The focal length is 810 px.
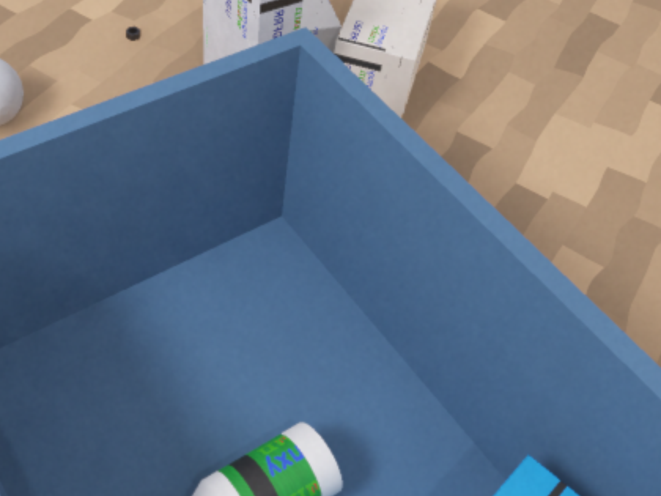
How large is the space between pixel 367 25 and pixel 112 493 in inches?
16.73

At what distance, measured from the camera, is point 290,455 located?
0.47m

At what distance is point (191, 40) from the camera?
0.78 metres

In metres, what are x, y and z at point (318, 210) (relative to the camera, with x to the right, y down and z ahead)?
(-0.009, -0.027, 0.591)

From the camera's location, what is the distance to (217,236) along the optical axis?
0.61 meters

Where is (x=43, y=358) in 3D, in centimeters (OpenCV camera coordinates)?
(-19.8, 7.6, 54.3)

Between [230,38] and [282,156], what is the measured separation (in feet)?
0.39

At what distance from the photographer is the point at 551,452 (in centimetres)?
47.6

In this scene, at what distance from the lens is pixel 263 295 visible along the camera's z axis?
0.60 m

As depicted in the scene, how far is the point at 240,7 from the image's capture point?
60.4 centimetres

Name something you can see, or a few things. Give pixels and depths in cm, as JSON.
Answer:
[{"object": "box", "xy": [389, 29], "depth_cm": 68.9}]

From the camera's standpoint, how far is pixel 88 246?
52.7 centimetres

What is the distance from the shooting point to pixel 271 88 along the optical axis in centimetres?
53.1
